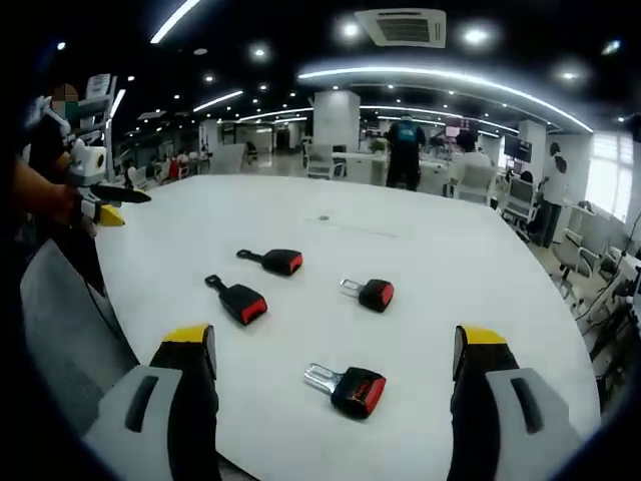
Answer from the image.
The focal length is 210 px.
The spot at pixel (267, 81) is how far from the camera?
about 4.11 meters
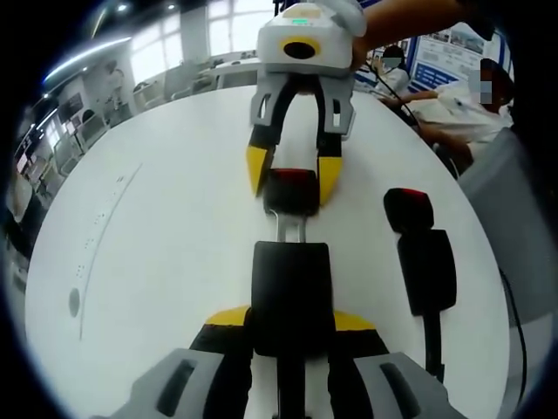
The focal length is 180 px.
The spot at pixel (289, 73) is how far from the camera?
about 0.14 meters
